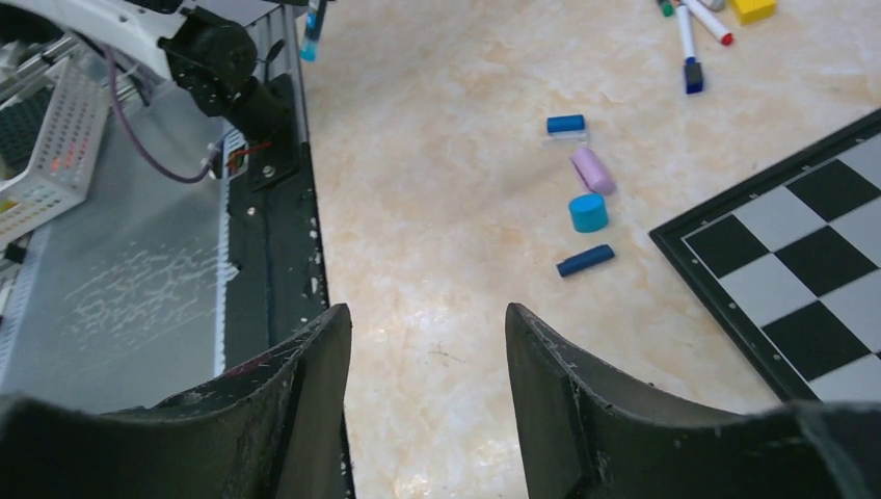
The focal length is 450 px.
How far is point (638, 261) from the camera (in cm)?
32.6
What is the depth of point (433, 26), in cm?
55.8
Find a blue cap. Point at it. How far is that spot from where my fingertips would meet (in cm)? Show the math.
Where the fingertips would meet: pixel (428, 314), depth ~ 14.9 cm
Blue cap: pixel (588, 213), depth ~ 33.0 cm
Forward = object depth - fingertip depth = 33.0 - 14.9 = 18.1 cm
Right of the fingertips ~ 11.3 cm
Down from the fingertips ~ -4.9 cm
Total distance = sqrt(forward**2 + right**2 + down**2) = sqrt(18.1**2 + 11.3**2 + (-4.9)**2) = 21.9 cm
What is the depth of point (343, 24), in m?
0.649
